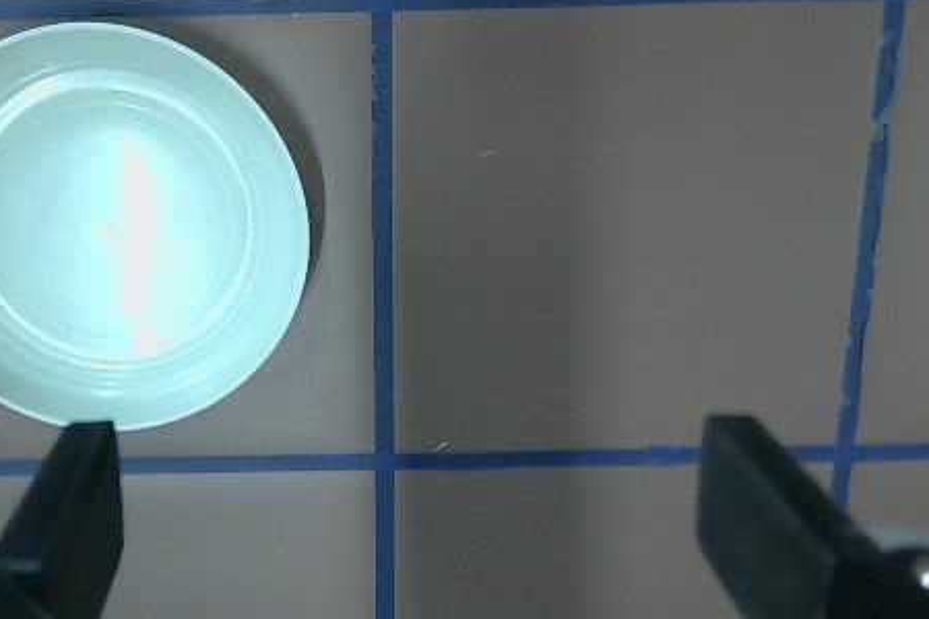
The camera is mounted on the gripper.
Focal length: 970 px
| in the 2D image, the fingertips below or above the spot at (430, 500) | above |
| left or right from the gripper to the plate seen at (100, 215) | left |
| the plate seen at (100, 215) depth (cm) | 46.9 |
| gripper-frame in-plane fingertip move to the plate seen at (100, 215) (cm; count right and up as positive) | (-13.4, -3.1) |
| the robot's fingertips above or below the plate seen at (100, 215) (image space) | below |
